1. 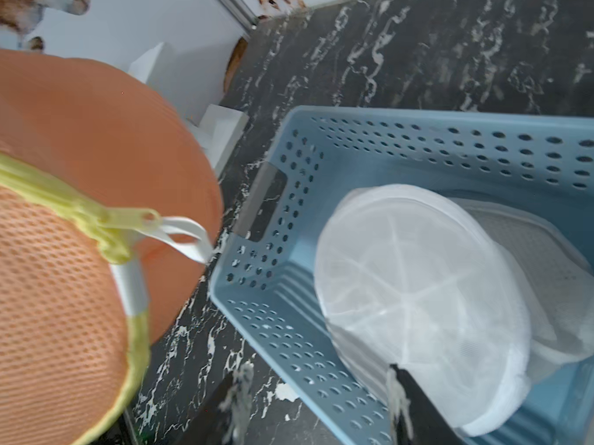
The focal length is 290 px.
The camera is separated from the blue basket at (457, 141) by 22 cm.
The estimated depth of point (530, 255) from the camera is 18 cm.
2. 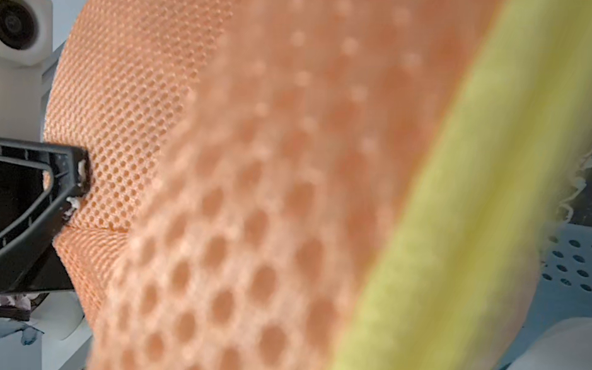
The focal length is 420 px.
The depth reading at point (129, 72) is 12 cm.
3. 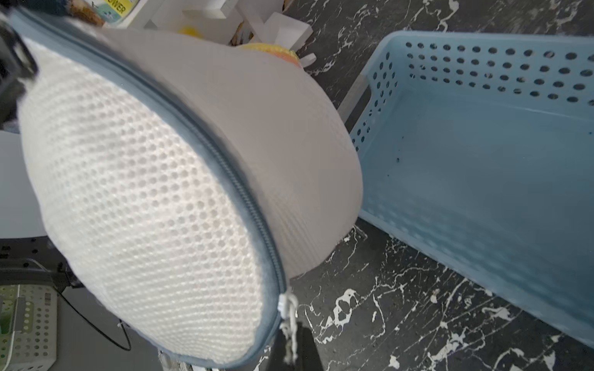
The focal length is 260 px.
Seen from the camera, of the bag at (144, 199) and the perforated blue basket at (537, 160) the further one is the perforated blue basket.
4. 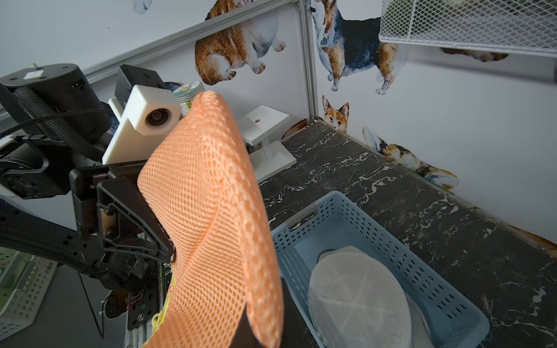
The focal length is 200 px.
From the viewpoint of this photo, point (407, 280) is 38 cm away.
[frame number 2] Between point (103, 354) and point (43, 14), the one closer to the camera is point (103, 354).
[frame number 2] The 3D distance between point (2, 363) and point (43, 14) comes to 63 cm.
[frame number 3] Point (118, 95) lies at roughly 8 cm from the camera.
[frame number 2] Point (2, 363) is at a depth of 61 cm.
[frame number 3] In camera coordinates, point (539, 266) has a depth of 24 cm.
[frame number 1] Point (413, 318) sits 21 cm from the camera.
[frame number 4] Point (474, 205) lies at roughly 47 cm from the camera.
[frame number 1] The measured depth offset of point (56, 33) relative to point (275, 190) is 18 cm.
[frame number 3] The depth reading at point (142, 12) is 39 cm.
